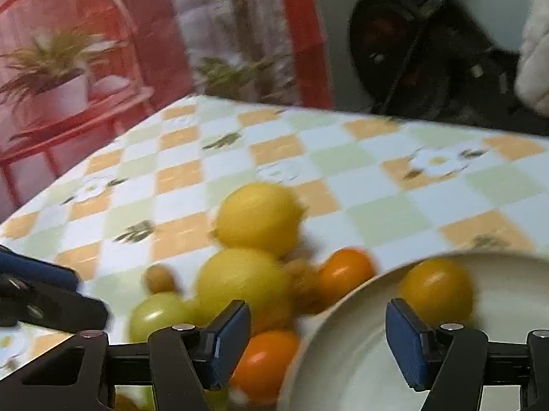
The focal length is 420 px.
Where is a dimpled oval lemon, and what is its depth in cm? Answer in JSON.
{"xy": [260, 215], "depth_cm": 27.8}
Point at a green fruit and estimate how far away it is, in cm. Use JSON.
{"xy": [163, 309], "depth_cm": 22.7}
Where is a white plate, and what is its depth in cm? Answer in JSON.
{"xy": [345, 376], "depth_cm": 21.3}
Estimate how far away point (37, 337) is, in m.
0.273
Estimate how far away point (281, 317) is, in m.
0.231
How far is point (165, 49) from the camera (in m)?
0.918
